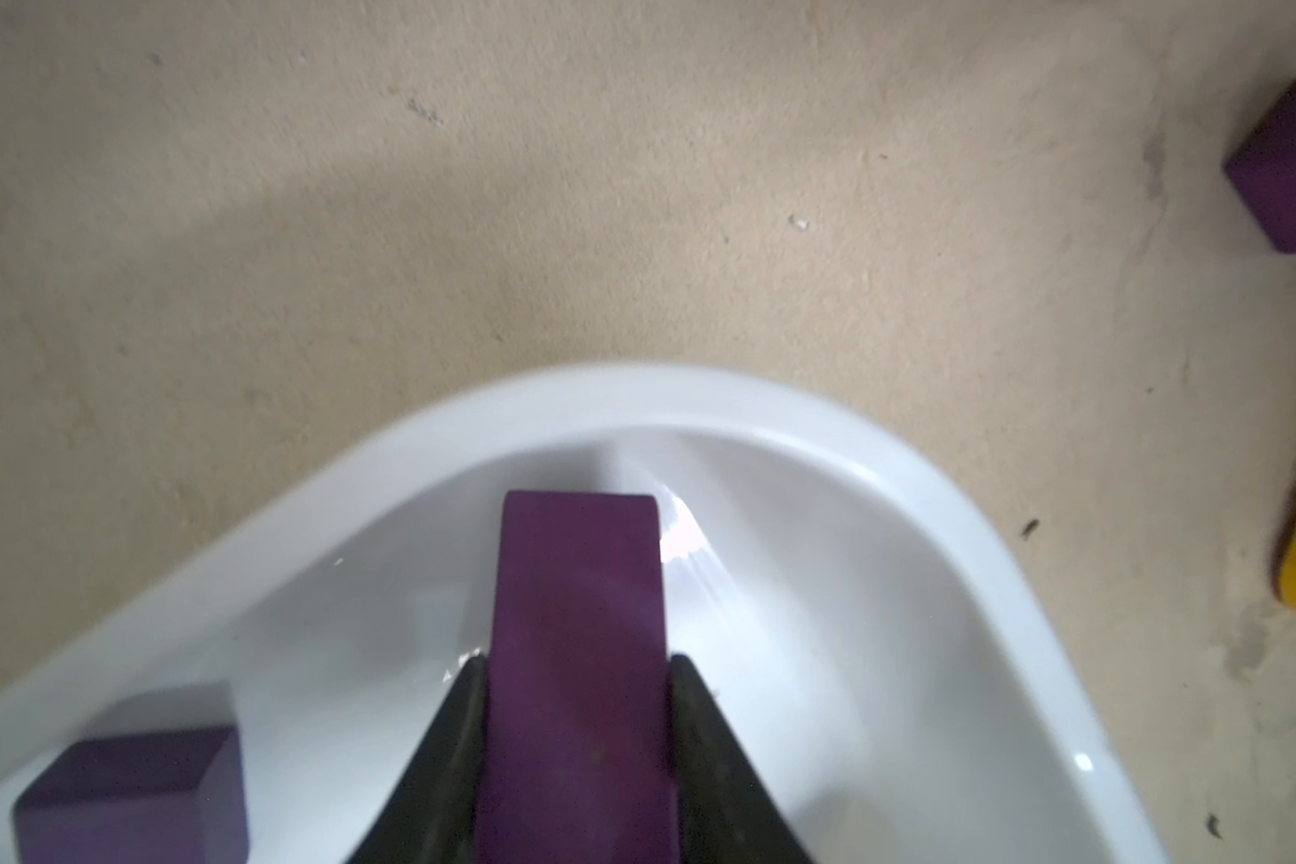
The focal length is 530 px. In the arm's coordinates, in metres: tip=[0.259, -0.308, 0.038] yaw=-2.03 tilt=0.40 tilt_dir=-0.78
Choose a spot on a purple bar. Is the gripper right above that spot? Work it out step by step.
Purple bar: at (576, 777)
Where the gripper would land: (581, 677)
Offset right in the picture ≈ -0.003 m
Offset up in the picture ≈ -0.003 m
Picture right, in the arm's axes = (cos(yaw), sin(yaw)) = (cos(-2.03), sin(-2.03)) = (-0.443, -0.896)
Picture up, in the arm's axes = (-sin(yaw), cos(yaw)) = (0.896, -0.443)
Move = offset right × picture right + offset up × picture up = -0.003 × (-0.443, -0.896) + (-0.003) × (0.896, -0.443) = (-0.001, 0.004) m
New position = tip + move = (0.259, -0.308) + (-0.001, 0.004) = (0.258, -0.304) m
Distance to move = √((-0.001)² + 0.004²) = 0.004 m
Lined up (within 0.02 m)? 0.004 < 0.02, so yes
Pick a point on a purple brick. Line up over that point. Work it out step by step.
Purple brick: at (143, 800)
Where the gripper would land: (581, 677)
Offset right in the picture ≈ -0.077 m
Offset up in the picture ≈ -0.019 m
Picture right, in the arm's axes = (cos(yaw), sin(yaw)) = (cos(-2.03), sin(-2.03)) = (-0.443, -0.896)
Picture up, in the arm's axes = (-sin(yaw), cos(yaw)) = (0.896, -0.443)
Move = offset right × picture right + offset up × picture up = -0.077 × (-0.443, -0.896) + (-0.019) × (0.896, -0.443) = (0.017, 0.077) m
New position = tip + move = (0.259, -0.308) + (0.017, 0.077) = (0.276, -0.231) m
Distance to move = √(0.017² + 0.077²) = 0.079 m
Lined up before the move (within 0.02 m)? 0.079 ≥ 0.02, so no
